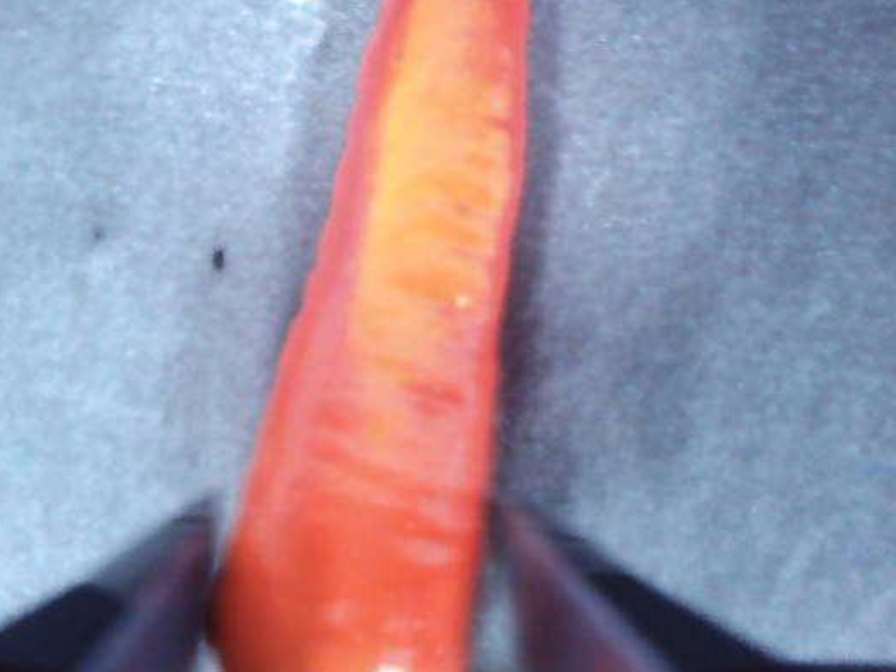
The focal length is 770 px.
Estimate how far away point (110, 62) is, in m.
0.151
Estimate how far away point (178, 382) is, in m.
0.151
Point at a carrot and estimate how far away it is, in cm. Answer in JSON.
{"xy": [354, 553], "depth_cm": 10.6}
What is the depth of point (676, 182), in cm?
13.5
